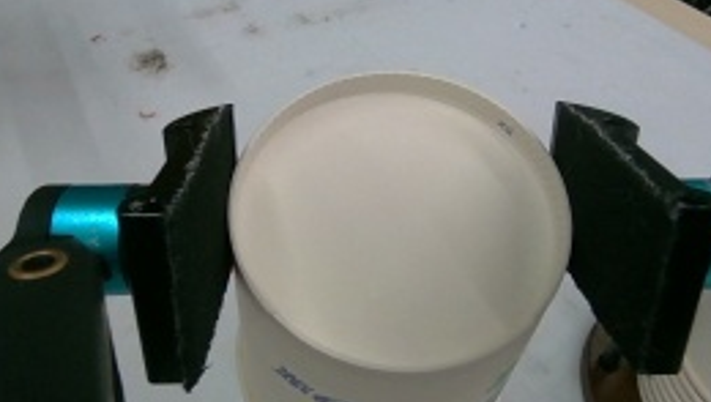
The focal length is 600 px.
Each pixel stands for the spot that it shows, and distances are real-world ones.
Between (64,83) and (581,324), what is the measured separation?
337 millimetres

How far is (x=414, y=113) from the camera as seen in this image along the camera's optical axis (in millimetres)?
97

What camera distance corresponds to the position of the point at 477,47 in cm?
41.3

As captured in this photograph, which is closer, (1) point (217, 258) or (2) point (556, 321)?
(1) point (217, 258)

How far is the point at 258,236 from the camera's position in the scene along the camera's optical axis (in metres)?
0.089

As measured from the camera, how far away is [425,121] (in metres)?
0.097

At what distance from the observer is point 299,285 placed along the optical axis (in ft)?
0.280

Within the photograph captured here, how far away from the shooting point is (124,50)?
0.403m

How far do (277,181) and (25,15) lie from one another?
0.431m

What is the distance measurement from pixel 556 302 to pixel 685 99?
0.190 m

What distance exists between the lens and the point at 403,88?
0.324ft

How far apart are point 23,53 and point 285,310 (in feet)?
1.318

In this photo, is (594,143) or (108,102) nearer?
(594,143)

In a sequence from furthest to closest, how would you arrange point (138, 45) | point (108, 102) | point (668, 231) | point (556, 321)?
point (138, 45)
point (108, 102)
point (556, 321)
point (668, 231)

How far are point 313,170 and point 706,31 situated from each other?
0.476 meters

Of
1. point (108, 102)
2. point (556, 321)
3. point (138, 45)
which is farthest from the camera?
point (138, 45)

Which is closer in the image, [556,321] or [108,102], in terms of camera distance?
[556,321]

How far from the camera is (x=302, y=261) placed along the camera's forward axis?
87mm

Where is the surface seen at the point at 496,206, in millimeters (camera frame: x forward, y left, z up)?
(90, -21, -1)

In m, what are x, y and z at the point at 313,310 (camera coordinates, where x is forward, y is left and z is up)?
(0.084, 0.006, -0.015)

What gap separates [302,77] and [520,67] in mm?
147

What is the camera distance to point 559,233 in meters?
0.090

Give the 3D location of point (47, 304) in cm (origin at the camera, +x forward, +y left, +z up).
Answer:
(6.0, 3.1, -1.1)
